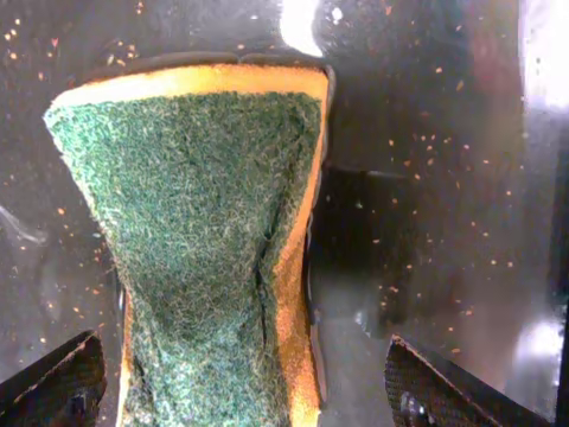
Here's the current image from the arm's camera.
> in gripper frame, up/down to the green-and-yellow sponge at [199, 214]?
(A) 0.041 m up
(B) 0.041 m down
(A) 0.041 m up
> What side-to-side motion aligns the claw with the green-and-yellow sponge at [199, 214]?
0.008 m to the left
